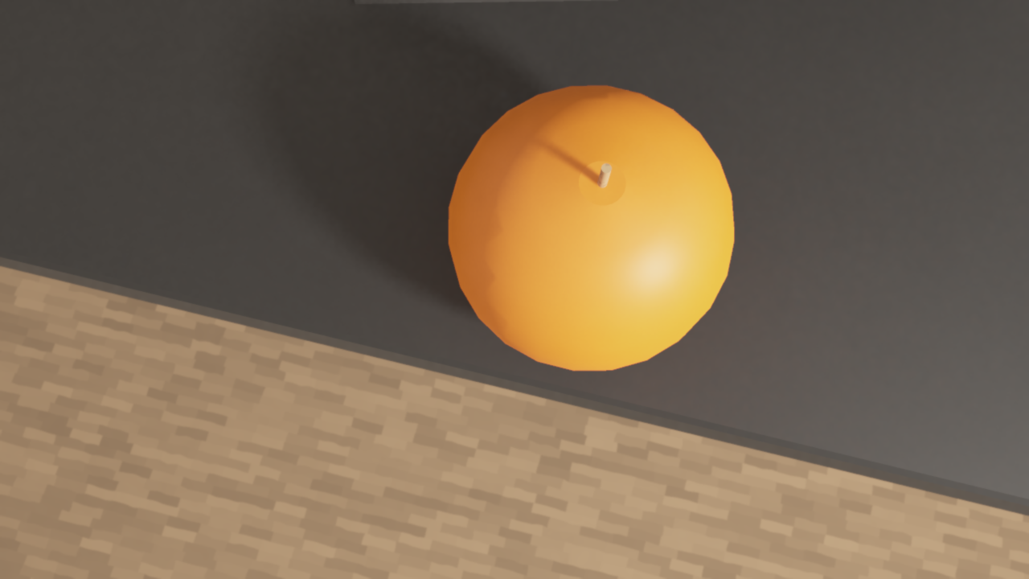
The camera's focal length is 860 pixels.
sensor-to-surface at (743, 188) distance (mm): 301
direct distance the surface at (477, 277)–the surface at (665, 453) (mm): 1029
spatial distance the surface at (743, 188) to the surface at (512, 359) (mm): 101
